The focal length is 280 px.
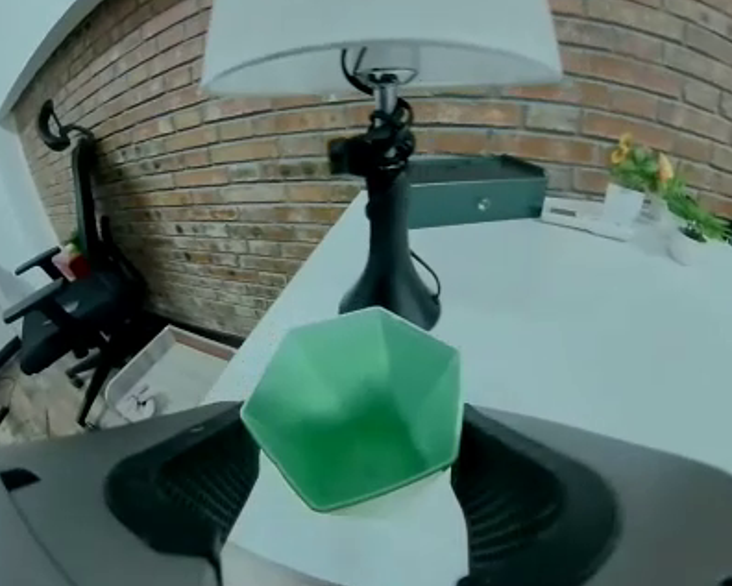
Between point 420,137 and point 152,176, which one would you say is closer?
point 420,137

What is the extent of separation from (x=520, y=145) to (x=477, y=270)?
0.369 metres

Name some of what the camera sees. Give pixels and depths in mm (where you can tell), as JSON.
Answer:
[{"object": "dark box", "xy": [464, 187], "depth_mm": 383}, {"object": "green faceted cup", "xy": [357, 403]}]

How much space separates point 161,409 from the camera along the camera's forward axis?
2.022 feet

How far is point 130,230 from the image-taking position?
3.188 ft

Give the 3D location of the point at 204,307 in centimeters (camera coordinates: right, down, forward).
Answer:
(-70.2, 7.4, 112.4)

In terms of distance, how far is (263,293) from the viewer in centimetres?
95.3

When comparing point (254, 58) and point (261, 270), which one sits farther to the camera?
point (261, 270)

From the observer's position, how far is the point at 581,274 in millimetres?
300

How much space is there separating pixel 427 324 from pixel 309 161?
0.546 metres

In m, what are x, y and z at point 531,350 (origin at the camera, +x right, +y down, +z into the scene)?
(0.142, 0.051, 0.223)

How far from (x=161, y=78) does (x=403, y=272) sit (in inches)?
35.77

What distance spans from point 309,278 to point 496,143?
0.472 meters

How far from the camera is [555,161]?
48.7 cm

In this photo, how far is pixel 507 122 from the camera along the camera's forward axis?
47.1 cm

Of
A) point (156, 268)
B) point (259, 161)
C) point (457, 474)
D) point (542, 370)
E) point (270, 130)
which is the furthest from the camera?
point (156, 268)

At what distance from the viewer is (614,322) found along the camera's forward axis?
23.2 centimetres

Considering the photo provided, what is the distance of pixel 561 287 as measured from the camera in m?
0.285
